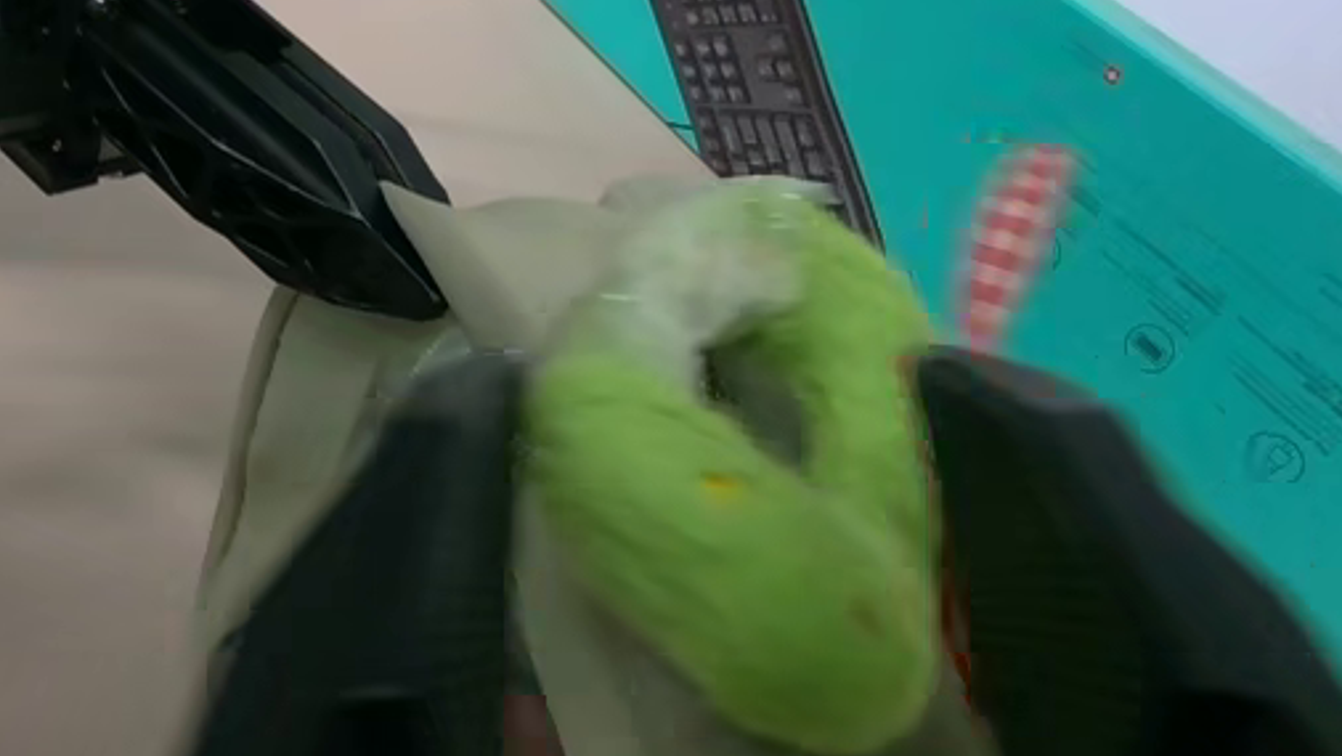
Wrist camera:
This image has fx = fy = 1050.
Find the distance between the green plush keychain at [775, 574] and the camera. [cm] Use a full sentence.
From the lens, the green plush keychain at [775, 574] is about 8.1 cm away.
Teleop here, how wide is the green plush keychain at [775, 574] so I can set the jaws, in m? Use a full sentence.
The real-world width of the green plush keychain at [775, 574] is close to 0.036 m.
